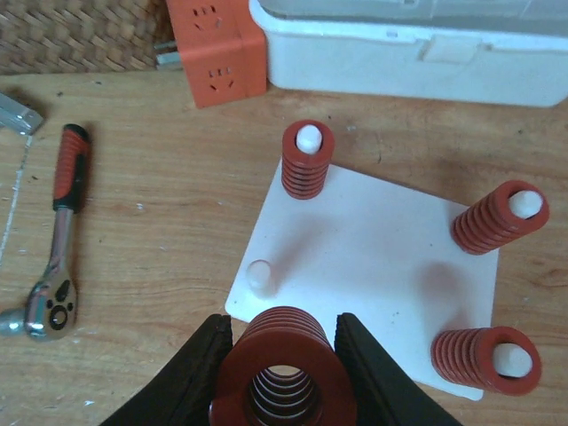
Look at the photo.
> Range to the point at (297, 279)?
21.9 centimeters
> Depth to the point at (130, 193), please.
25.2 centimeters
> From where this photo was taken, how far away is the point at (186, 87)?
28.7 centimeters
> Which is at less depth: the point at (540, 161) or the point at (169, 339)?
The point at (169, 339)
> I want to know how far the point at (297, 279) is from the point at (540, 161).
21.8 centimeters
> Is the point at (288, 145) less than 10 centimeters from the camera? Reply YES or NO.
NO
